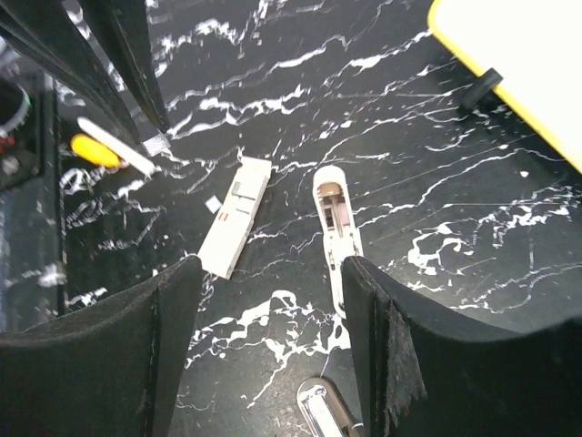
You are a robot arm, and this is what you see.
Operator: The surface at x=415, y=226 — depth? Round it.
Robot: 11in
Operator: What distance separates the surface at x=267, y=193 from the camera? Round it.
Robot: 13in
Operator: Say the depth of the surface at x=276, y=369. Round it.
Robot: 11in
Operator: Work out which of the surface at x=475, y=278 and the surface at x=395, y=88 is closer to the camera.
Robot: the surface at x=475, y=278
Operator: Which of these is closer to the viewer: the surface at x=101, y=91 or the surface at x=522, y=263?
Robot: the surface at x=101, y=91
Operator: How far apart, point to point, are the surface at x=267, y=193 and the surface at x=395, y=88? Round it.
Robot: 6in
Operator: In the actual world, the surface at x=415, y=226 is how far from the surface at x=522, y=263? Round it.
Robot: 3in
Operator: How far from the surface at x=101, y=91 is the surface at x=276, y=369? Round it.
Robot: 9in
